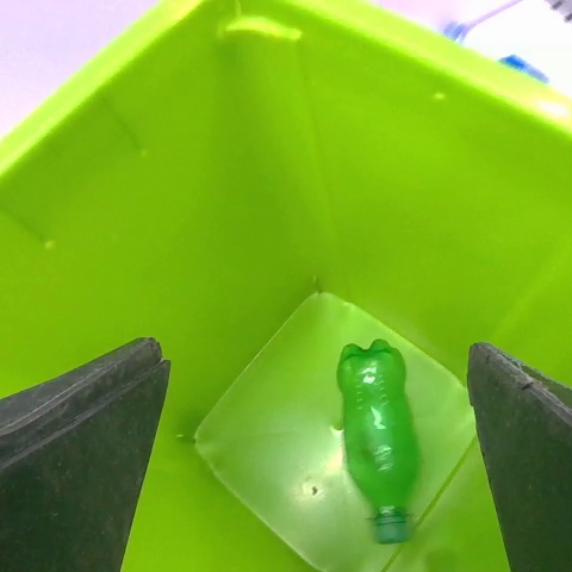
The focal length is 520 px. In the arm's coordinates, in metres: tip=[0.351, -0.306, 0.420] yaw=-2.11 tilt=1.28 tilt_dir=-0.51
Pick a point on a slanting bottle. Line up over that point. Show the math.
Slanting bottle: at (380, 441)
Spot straight below the gripper: (365, 460)
Error right in the picture ~ 0.015 m
Error up in the picture ~ 0.016 m
Picture right, in the arm's axes = (cos(yaw), sin(yaw)) = (cos(-2.11), sin(-2.11)) = (-0.513, -0.858)
Picture up, in the arm's axes = (-sin(yaw), cos(yaw)) = (0.858, -0.513)
Move = error right * picture right + error up * picture up = 0.015 * (-0.513, -0.858) + 0.016 * (0.858, -0.513) = (0.006, -0.021) m
Target = tip + move = (0.351, -0.306) + (0.006, -0.021) = (0.357, -0.327) m
Length of the move = sqrt(0.006**2 + (-0.021)**2) = 0.022 m
Already lined up (within 0.02 m)? 0.022 >= 0.02, so no
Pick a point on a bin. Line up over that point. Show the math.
Bin: at (293, 185)
Spot straight below the gripper: (365, 460)
Error right in the picture ~ -0.045 m
Error up in the picture ~ 0.188 m
Picture right, in the arm's axes = (cos(yaw), sin(yaw)) = (cos(-2.11), sin(-2.11)) = (-0.513, -0.858)
Picture up, in the arm's axes = (-sin(yaw), cos(yaw)) = (0.858, -0.513)
Move = error right * picture right + error up * picture up = -0.045 * (-0.513, -0.858) + 0.188 * (0.858, -0.513) = (0.184, -0.058) m
Target = tip + move = (0.351, -0.306) + (0.184, -0.058) = (0.535, -0.364) m
Length of the move = sqrt(0.184**2 + (-0.058)**2) = 0.193 m
Already lined up (within 0.02 m)? 0.193 >= 0.02, so no
